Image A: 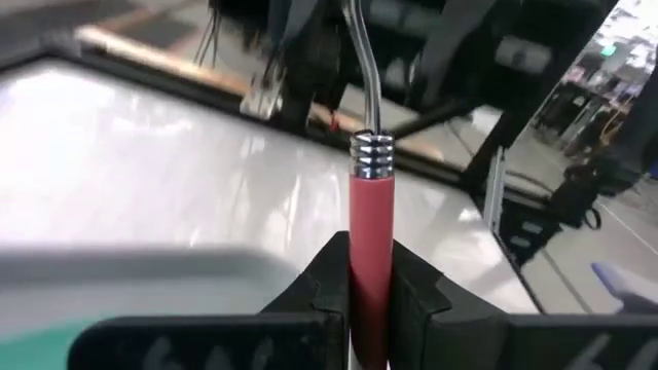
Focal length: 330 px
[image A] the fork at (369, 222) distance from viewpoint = 8 cm
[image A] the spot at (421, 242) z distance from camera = 47 cm
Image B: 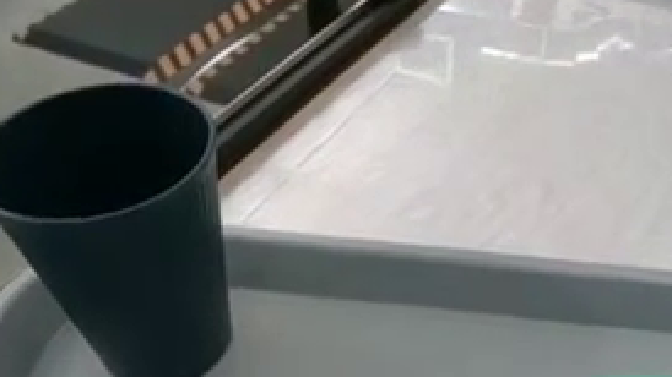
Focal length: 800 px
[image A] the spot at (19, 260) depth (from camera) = 24 cm
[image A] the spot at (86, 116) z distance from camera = 43 cm
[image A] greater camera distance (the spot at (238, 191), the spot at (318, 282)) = the spot at (238, 191)
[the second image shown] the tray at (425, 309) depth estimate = 38 cm
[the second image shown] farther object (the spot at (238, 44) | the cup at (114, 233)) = the spot at (238, 44)
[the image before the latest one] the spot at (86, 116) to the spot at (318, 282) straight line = 49 cm
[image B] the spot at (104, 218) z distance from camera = 29 cm
